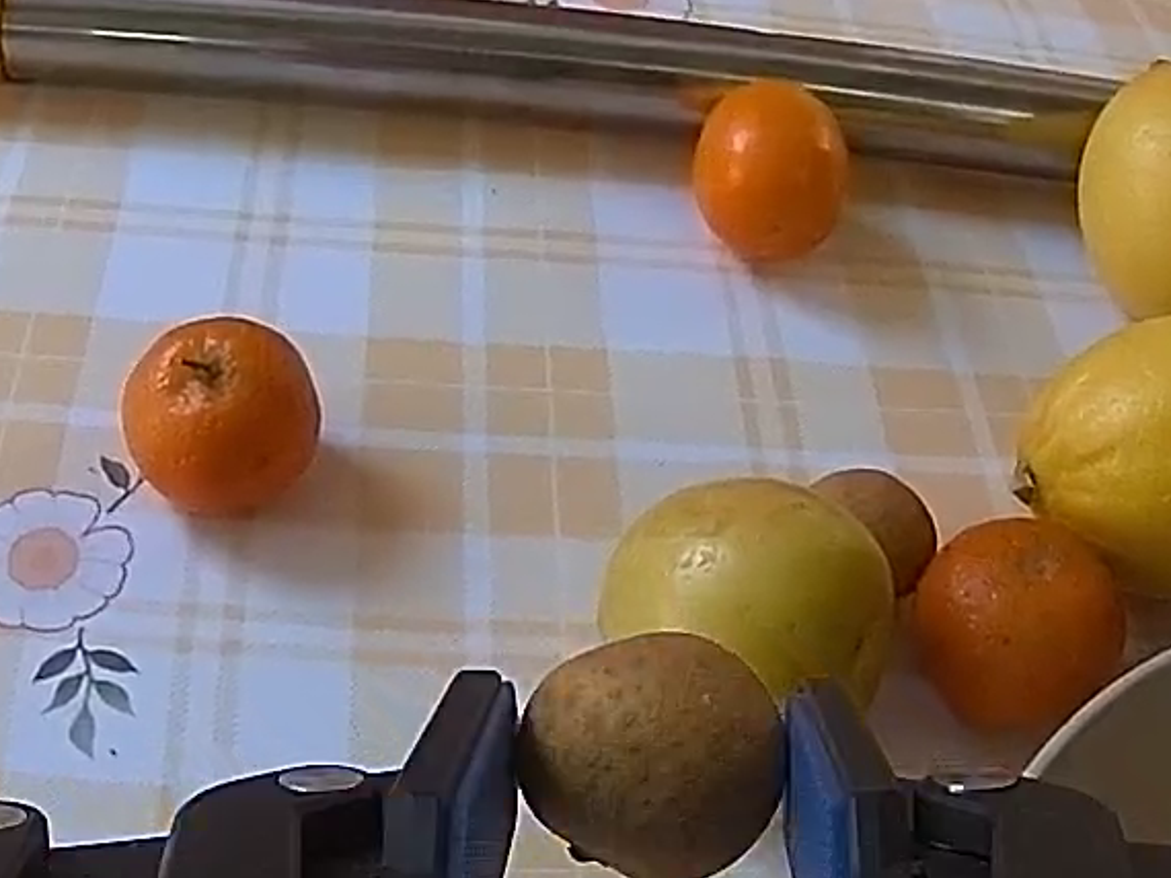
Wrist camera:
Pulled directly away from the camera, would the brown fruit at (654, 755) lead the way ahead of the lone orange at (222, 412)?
No
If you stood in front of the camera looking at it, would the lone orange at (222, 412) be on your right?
Yes
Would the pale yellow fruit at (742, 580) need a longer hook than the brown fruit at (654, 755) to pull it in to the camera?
Yes
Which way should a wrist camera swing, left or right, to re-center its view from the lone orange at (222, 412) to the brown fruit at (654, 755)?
Right
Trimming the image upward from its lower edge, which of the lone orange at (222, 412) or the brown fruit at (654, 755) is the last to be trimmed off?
The lone orange
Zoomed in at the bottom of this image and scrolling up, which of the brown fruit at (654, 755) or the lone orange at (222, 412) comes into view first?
The brown fruit
